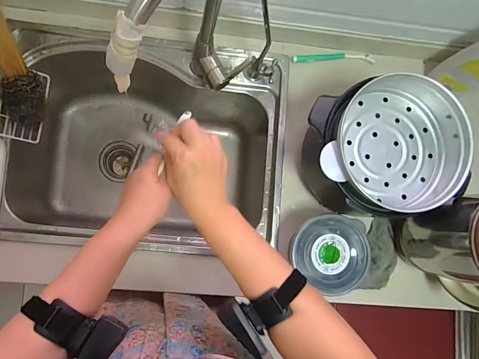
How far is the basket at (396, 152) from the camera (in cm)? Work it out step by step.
Endpoints: (319, 153), (473, 153)
Real size ≈ 26.5 cm
Apparent size = 473 - 319 = 154 px
Focal length ≈ 310 px
Distance = focal length × real size / apparent size = 310 × 26.5 / 154 = 53.3 cm
